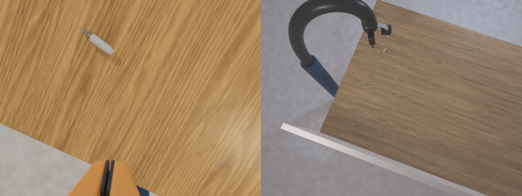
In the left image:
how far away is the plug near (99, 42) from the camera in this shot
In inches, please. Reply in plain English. The range from the camera to the plug near (99, 42) is 9.9 in.
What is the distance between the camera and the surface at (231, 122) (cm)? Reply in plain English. Looking through the camera, the surface at (231, 122) is about 28.1 cm away.
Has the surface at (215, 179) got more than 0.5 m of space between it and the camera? No
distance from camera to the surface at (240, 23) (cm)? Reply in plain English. The surface at (240, 23) sits 25.1 cm from the camera.
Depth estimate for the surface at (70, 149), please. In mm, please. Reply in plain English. Along the camera's viewing axis, the surface at (70, 149) is 296 mm out.
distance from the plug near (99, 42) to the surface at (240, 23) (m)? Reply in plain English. The Euclidean distance from the plug near (99, 42) to the surface at (240, 23) measures 0.162 m.
